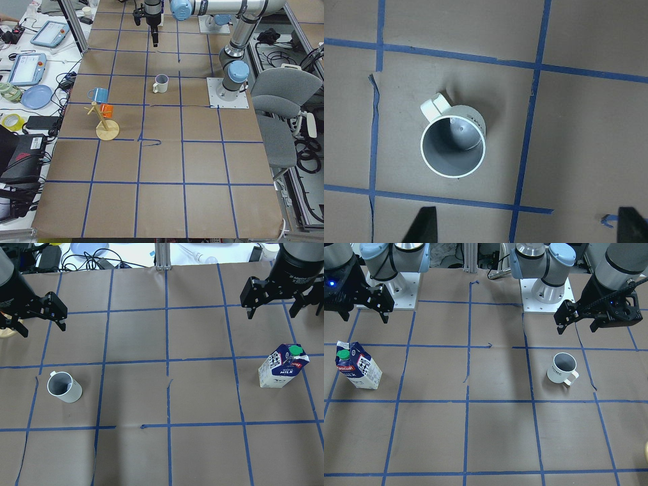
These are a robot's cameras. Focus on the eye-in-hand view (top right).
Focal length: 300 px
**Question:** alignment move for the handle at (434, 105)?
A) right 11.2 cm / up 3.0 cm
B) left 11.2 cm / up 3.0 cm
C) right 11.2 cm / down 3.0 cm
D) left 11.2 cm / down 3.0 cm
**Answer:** B)

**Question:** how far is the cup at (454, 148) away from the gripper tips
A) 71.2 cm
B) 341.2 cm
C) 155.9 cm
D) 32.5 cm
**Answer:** D)

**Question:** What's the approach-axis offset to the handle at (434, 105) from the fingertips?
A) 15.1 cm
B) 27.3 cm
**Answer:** B)

